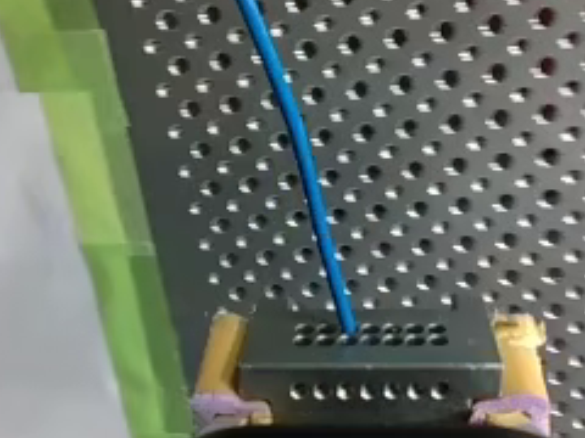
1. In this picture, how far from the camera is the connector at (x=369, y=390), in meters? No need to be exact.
~0.11 meters
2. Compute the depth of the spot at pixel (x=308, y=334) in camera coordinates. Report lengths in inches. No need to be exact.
~5 inches
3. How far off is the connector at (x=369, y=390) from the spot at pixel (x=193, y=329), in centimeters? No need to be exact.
~30 centimeters
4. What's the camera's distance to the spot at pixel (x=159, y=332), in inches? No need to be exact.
~16 inches
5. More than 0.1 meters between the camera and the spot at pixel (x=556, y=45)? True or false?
true
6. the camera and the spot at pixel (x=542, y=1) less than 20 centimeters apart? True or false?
false
